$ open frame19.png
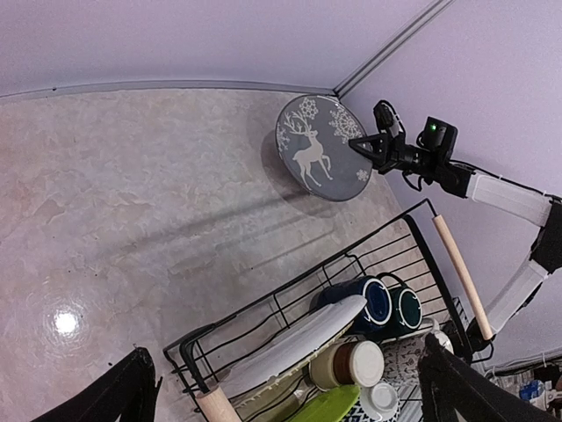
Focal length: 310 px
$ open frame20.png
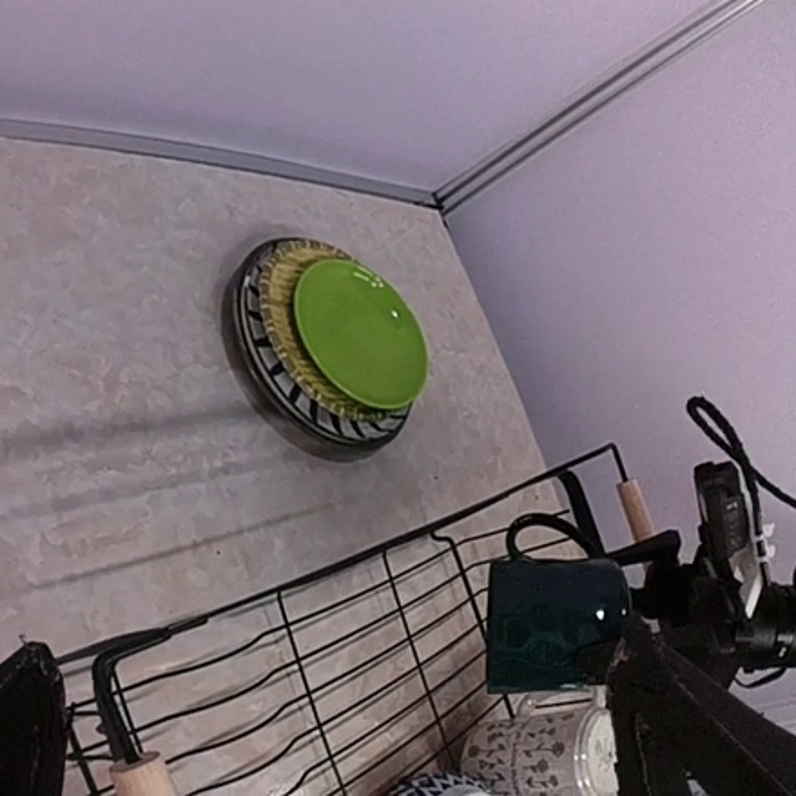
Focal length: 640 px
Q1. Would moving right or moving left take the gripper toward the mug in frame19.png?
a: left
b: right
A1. b

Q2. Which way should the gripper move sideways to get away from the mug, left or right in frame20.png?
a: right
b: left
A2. b

